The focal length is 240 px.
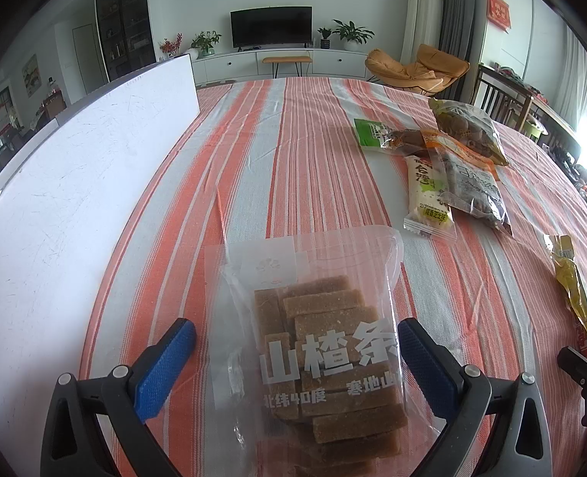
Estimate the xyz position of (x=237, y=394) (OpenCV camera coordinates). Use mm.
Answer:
(-27, 72, 91)

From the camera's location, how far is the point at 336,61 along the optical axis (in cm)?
198.6

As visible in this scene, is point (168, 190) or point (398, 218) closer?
point (398, 218)

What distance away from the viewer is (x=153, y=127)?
193mm

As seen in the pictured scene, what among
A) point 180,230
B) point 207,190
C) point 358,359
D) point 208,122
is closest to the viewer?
point 358,359

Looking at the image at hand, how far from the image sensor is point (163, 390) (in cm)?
6.7

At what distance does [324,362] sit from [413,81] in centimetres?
188.2

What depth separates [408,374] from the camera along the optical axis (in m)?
0.094

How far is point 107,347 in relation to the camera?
9.9 cm

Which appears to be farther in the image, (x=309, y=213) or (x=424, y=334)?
(x=309, y=213)

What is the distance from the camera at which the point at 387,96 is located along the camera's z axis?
1.175 ft

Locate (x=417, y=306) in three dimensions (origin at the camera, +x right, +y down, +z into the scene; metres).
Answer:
(0.071, 0.038, 0.118)

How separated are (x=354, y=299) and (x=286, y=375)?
0.139 ft

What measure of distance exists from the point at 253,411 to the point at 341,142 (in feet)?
0.790

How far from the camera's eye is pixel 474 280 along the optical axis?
126 mm

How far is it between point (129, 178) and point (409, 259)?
0.750ft

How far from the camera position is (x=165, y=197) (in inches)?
7.06

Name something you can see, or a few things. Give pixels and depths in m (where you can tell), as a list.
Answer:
- dark television (271, 26)
- orange lounge chair (413, 71): 1.331 m
- long white cabinet (232, 68): 2.043 m
